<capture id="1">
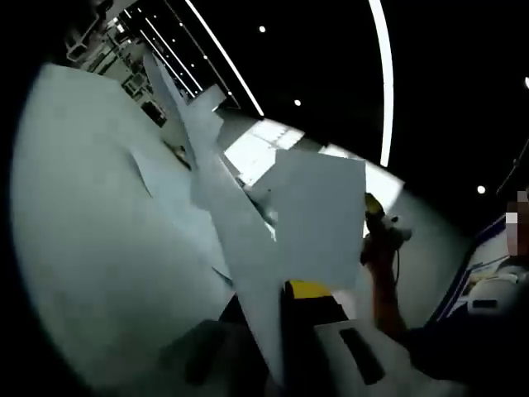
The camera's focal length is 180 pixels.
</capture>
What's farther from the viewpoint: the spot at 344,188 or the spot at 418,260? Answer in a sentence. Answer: Of the spot at 344,188 and the spot at 418,260, the more remote from the camera is the spot at 418,260.
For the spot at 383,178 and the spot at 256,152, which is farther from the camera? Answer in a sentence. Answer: As for the spot at 383,178 and the spot at 256,152, the farther away is the spot at 256,152.
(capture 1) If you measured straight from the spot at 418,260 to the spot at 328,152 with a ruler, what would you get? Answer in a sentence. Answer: In the real scene, the spot at 418,260 and the spot at 328,152 are separated by 2.68 m, point to point.
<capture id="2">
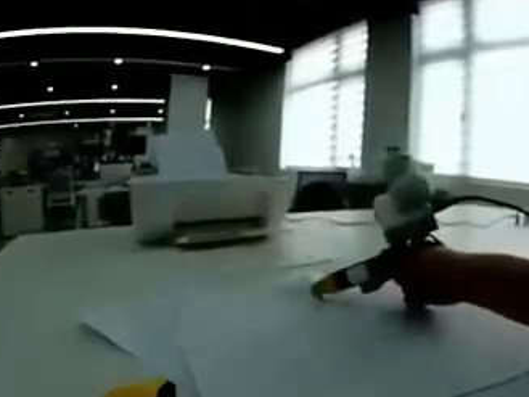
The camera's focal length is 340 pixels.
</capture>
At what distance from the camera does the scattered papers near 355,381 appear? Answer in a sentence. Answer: The distance from the camera to the scattered papers near 355,381 comes out to 0.25 m.
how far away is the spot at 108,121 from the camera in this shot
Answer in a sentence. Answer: Judging by eye, the spot at 108,121 is 6.09 m from the camera.
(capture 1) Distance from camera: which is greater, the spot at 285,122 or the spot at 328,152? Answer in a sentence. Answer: As for the spot at 285,122 and the spot at 328,152, the farther away is the spot at 285,122.
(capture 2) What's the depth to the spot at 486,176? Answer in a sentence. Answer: The camera depth at the spot at 486,176 is 2.22 m.
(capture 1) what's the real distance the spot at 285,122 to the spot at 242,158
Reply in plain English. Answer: Straight-line distance, the spot at 285,122 to the spot at 242,158: 1.50 m.
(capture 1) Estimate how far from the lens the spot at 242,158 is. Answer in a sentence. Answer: From the lens, the spot at 242,158 is about 4.20 m away.
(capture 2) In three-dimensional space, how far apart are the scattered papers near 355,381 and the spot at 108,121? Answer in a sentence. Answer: The distance of the scattered papers near 355,381 from the spot at 108,121 is about 6.88 m.
